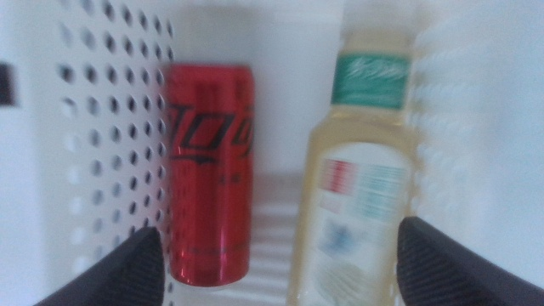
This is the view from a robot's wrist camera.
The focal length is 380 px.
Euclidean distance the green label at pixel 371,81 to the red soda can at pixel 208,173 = 10.5 cm
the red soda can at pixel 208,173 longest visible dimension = 13.4 cm
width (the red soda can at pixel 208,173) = 5.0 cm
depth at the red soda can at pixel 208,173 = 22.8 cm
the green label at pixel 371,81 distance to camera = 20.1 cm
